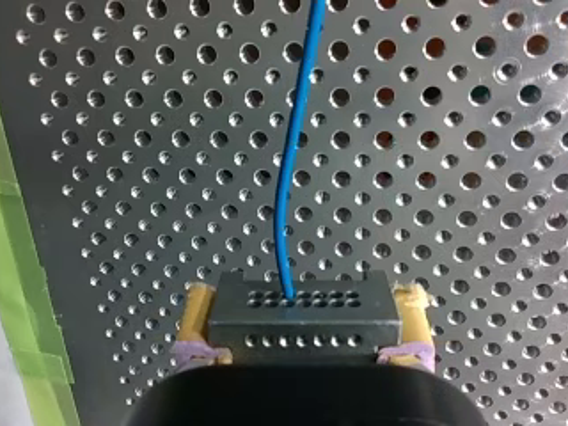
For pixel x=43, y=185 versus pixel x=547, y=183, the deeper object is pixel x=43, y=185.
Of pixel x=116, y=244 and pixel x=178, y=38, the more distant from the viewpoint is pixel x=116, y=244.
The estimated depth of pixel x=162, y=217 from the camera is 288 millimeters.
